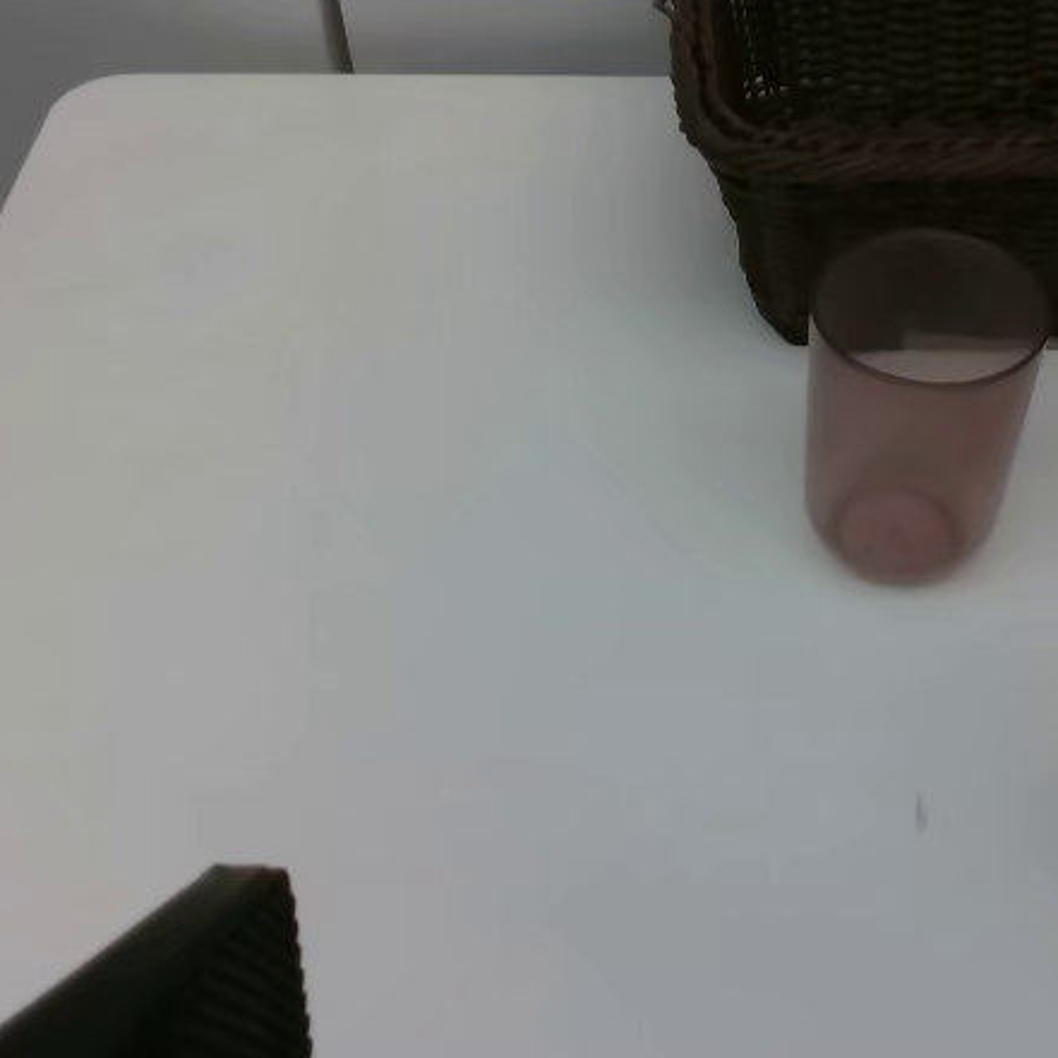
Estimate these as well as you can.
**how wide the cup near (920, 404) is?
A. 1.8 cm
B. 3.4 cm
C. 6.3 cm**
C

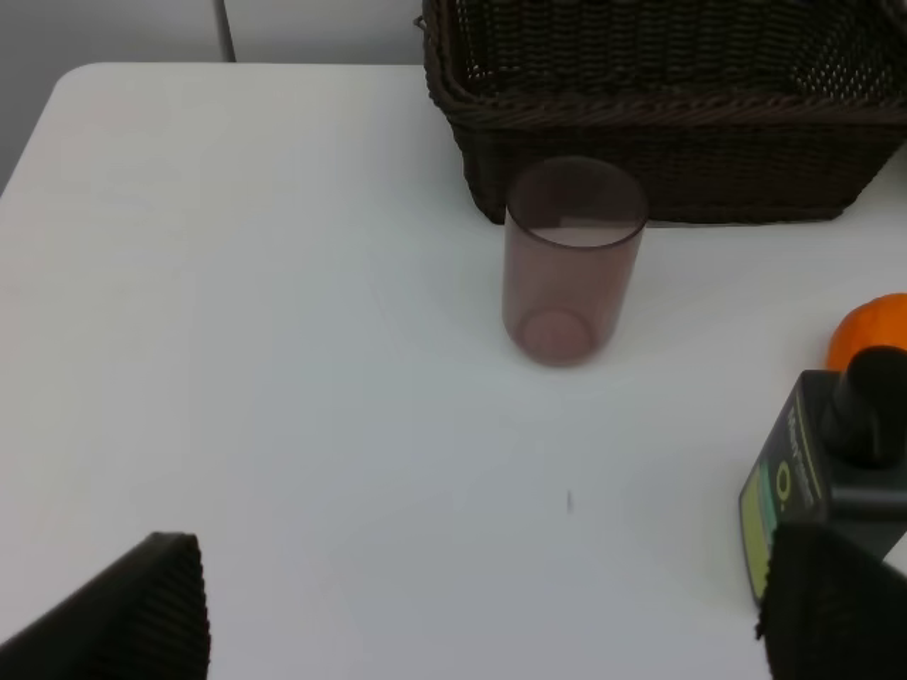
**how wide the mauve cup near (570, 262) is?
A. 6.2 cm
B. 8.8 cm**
A

